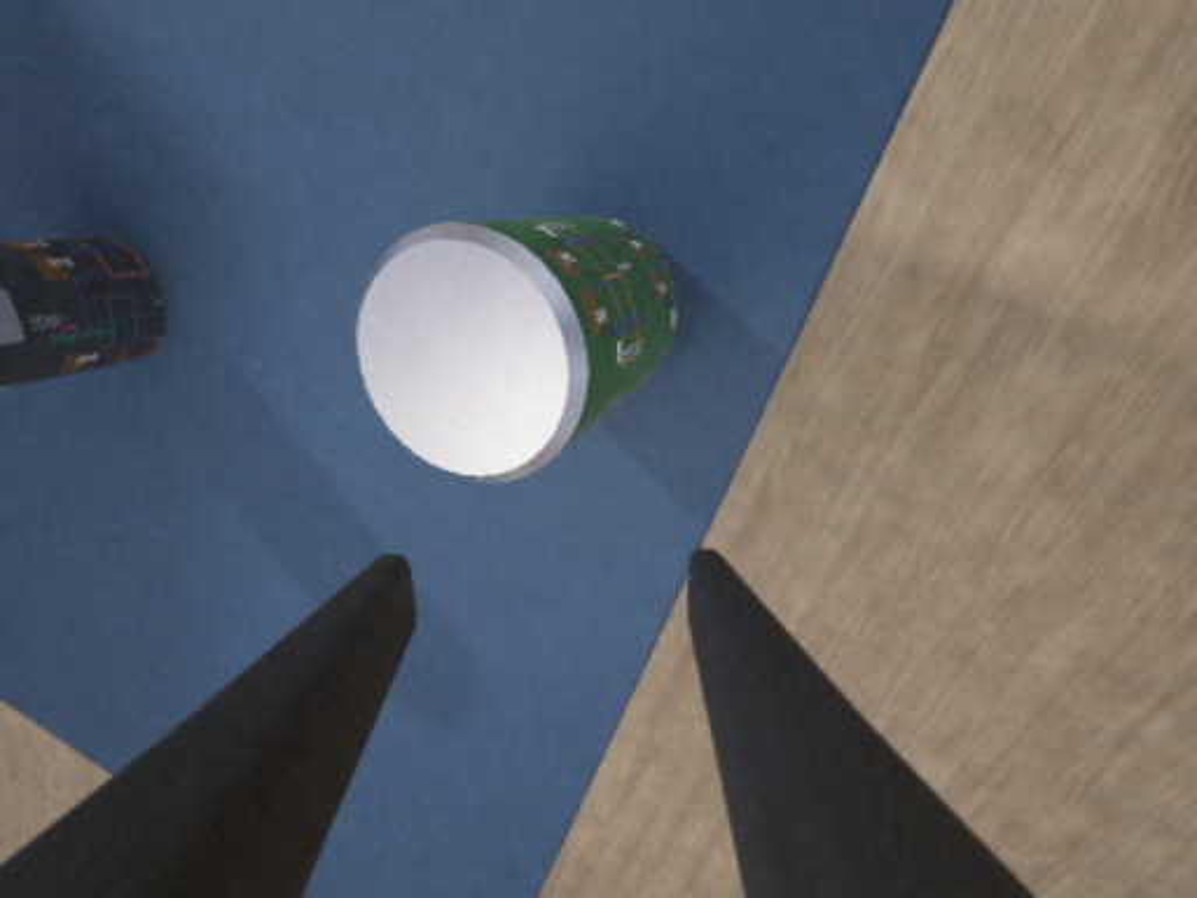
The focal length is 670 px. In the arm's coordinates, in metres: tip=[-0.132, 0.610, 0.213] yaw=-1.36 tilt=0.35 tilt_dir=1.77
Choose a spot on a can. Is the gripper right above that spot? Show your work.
Can: pixel (510, 337)
Going straight down, the gripper lands at: (719, 376)
Offset right in the image ≈ -0.037 m
Offset up in the image ≈ 0.033 m
Image right, in the arm's axes = (cos(yaw), sin(yaw)) = (cos(-1.36), sin(-1.36)) = (0.209, -0.978)
Image up, in the arm's axes = (-sin(yaw), cos(yaw)) = (0.978, 0.209)
Move = offset right × image right + offset up × image up = -0.037 × (0.209, -0.978) + 0.033 × (0.978, 0.209) = (0.025, 0.043) m
Goal = tip + move = (-0.132, 0.610) + (0.025, 0.043) = (-0.107, 0.653) m
Length of the move = √(0.025² + 0.043²) = 0.050 m
Lined up (within 0.02 m)? 0.050 ≥ 0.02, so no
